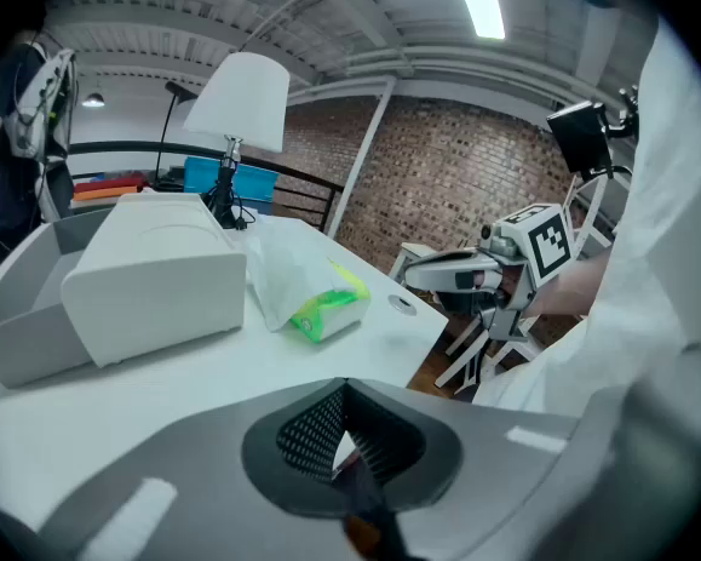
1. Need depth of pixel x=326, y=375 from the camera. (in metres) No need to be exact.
Looks like 0.17 m.
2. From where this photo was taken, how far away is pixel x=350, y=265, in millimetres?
Roughly 443 mm.
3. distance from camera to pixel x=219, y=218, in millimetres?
368 mm from the camera.
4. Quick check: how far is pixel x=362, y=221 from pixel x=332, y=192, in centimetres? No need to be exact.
Just about 54 cm.
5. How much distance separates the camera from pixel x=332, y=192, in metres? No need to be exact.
Somewhere near 2.20 m.
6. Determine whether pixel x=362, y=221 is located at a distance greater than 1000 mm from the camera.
yes
